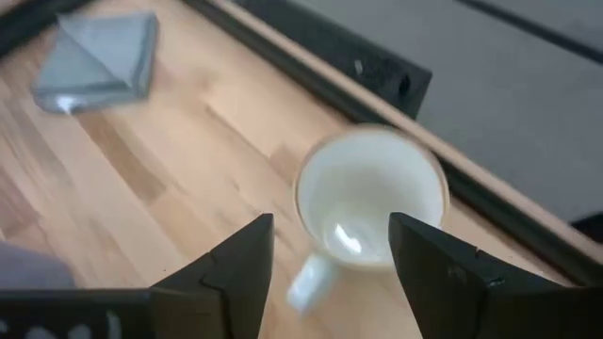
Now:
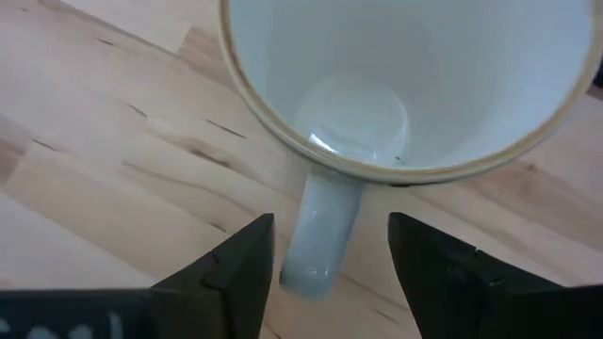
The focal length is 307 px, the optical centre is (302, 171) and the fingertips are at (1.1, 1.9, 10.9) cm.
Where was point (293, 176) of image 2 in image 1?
[307, 250]
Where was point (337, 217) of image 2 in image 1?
[322, 274]
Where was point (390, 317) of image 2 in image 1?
out of view
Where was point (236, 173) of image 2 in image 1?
[280, 241]
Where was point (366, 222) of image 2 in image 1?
[347, 294]
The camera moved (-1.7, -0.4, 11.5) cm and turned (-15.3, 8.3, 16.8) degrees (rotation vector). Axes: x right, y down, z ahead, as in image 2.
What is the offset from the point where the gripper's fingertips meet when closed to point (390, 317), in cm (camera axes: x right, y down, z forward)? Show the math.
Same point in image 1: out of view, so can't triangulate
Estimated depth ≈ 17.3 cm
Right of the camera ≈ 5.0 cm
Down from the camera ≈ 8.4 cm
Offset = (right, down, depth) − fingertips = (5.0, 8.4, 17.3) − (1.1, 1.9, 10.9) = (3.9, 6.5, 6.4) cm
Between the fingers? no
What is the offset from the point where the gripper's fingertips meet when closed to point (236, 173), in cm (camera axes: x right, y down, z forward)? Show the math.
Same point in image 1: (280, 241)
Lens distortion: small
Corrected for the turn = (280, 241) rotated by (15.3, -8.3, -16.8) degrees = (245, 169)
Disparity in x = 245 − 236 = 9 px, too small to triangulate
Estimated depth ≈ 18.9 cm
Right of the camera = (x − centre x) × depth ÷ focal length = (236 − 302) × 18.9 ÷ 307 = -4.1 cm
Down from the camera = (y − centre y) × depth ÷ focal length = (173 − 171) × 18.9 ÷ 307 = 0.1 cm
Offset = (right, down, depth) − fingertips = (-4.1, 0.1, 18.9) − (1.1, 1.9, 10.9) = (-5.2, -1.8, 8.0) cm
Between the fingers? no
